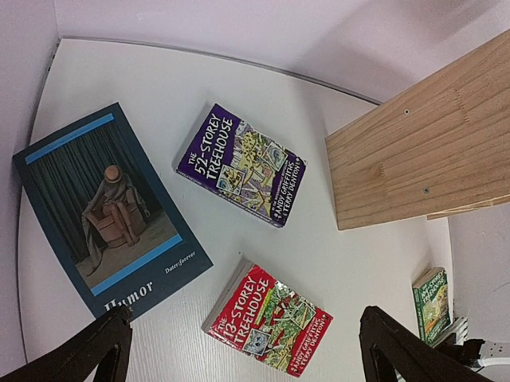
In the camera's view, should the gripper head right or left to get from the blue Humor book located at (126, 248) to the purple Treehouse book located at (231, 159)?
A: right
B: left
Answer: A
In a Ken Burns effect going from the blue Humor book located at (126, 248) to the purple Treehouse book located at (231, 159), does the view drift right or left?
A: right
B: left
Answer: A
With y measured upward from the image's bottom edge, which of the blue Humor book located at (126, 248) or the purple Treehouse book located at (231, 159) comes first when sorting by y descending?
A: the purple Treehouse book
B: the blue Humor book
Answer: A
